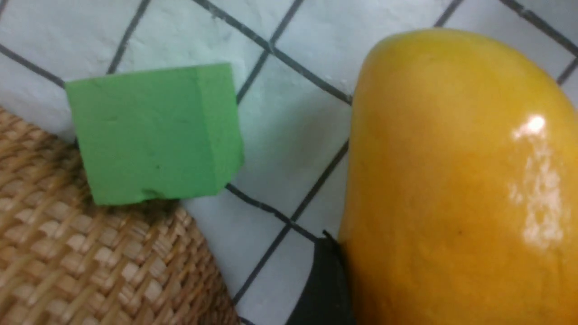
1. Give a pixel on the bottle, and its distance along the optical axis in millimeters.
I don't see the bottle anywhere in the frame.
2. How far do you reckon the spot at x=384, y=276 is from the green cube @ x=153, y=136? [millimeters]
63 millimetres.
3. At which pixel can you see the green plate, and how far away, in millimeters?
I can't find the green plate in this picture.
